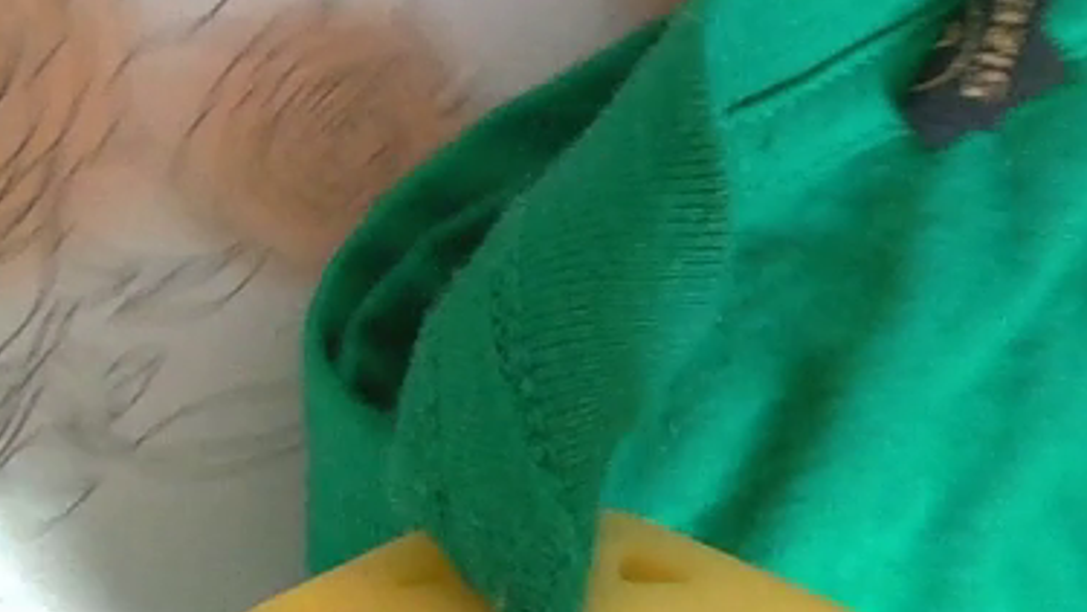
[request] Point to the dark neck label. Write skip for anything that's not in the picture.
[reply] (981, 53)
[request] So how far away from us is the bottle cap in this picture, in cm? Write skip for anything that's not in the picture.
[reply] skip
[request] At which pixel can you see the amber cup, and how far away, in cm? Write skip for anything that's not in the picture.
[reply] skip
